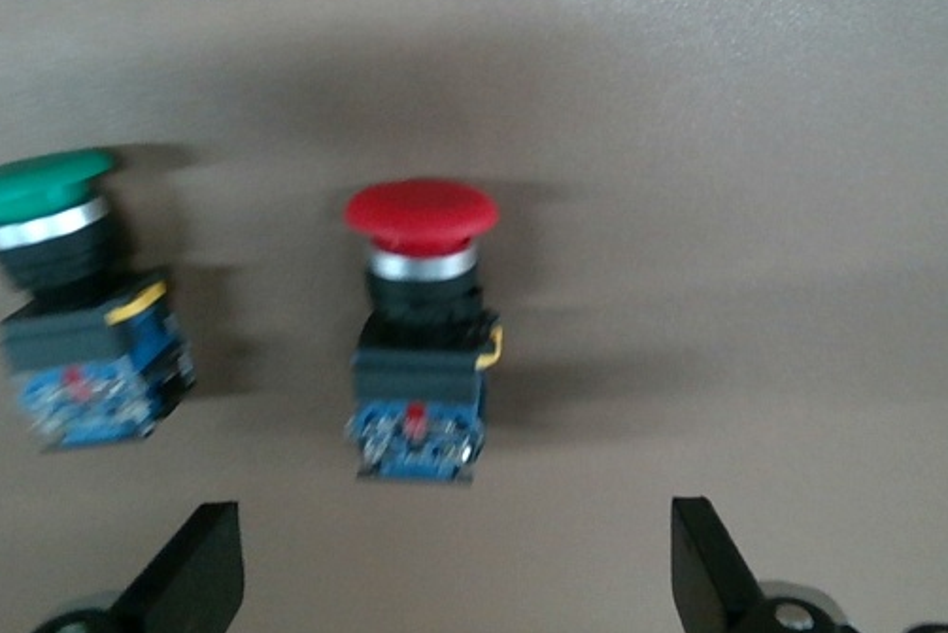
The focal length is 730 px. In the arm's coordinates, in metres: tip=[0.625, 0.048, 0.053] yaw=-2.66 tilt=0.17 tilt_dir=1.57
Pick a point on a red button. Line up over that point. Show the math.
Red button: at (422, 216)
Going straight down, the gripper lands at: (474, 431)
Gap right in the picture ≈ -0.012 m
Gap up in the picture ≈ 0.059 m
Picture right, in the arm's axes = (cos(yaw), sin(yaw)) = (cos(-2.66), sin(-2.66)) = (-0.886, -0.463)
Picture up, in the arm's axes = (-sin(yaw), cos(yaw)) = (0.463, -0.886)
Move = gap right × picture right + gap up × picture up = -0.012 × (-0.886, -0.463) + 0.059 × (0.463, -0.886) = (0.038, -0.047) m
Target = tip + move = (0.625, 0.048) + (0.038, -0.047) = (0.663, 0.001) m
Length of the move = √(0.038² + (-0.047)²) = 0.060 m
Already lined up (within 0.02 m)? 0.060 ≥ 0.02, so no
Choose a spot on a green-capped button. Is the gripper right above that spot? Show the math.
Green-capped button: at (44, 186)
Going straight down, the gripper lands at: (474, 431)
Gap right in the picture ≈ -0.111 m
Gap up in the picture ≈ 0.067 m
Picture right, in the arm's axes = (cos(yaw), sin(yaw)) = (cos(-2.66), sin(-2.66)) = (-0.886, -0.463)
Picture up, in the arm's axes = (-sin(yaw), cos(yaw)) = (0.463, -0.886)
Move = gap right × picture right + gap up × picture up = -0.111 × (-0.886, -0.463) + 0.067 × (0.463, -0.886) = (0.129, -0.008) m
Target = tip + move = (0.625, 0.048) + (0.129, -0.008) = (0.754, 0.040) m
Length of the move = √(0.129² + (-0.008)²) = 0.129 m
Lined up (within 0.02 m)? 0.129 ≥ 0.02, so no
